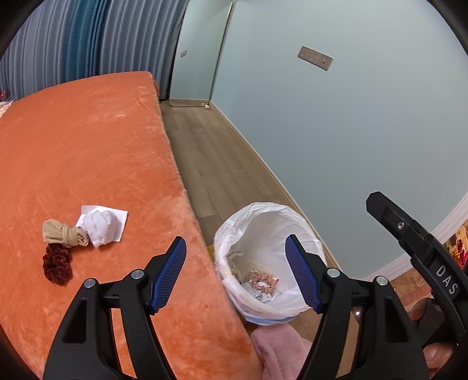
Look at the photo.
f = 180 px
how far away is the pale wood-plank floor at (x=205, y=152) from the camera in this shot
[A] 136 centimetres
[B] 226 centimetres
[C] 375 centimetres
[A]
Between pixel (x=240, y=108) and the thin white plastic bag at (x=263, y=222), which is at greater depth?
[A] pixel (x=240, y=108)
[B] the thin white plastic bag at (x=263, y=222)
[A]
Is the flat white paper sheet at (x=120, y=219) less than 15 centimetres out from the lens?
[A] No
[B] Yes
[A]
How distant is the flat white paper sheet at (x=120, y=219) from the pink patterned scrunchie at (x=264, y=283)?
[A] 42 centimetres
[B] 24 centimetres
[A]
I want to know how far pixel (x=249, y=264) is from the thin white plastic bag at (x=263, y=222).
[A] 32 centimetres
[B] 16 centimetres
[C] 8 centimetres
[D] 63 centimetres
[B]
